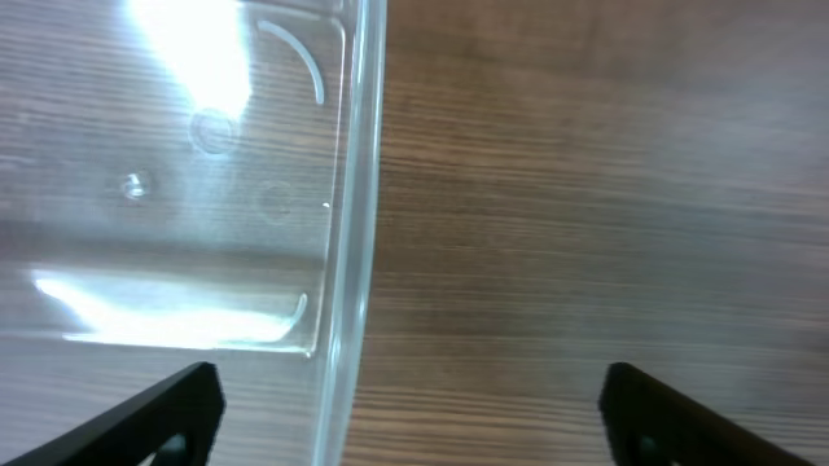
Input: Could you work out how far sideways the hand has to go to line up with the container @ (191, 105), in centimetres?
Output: left: 9.4 centimetres
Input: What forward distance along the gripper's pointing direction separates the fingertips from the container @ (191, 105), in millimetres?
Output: 111 millimetres
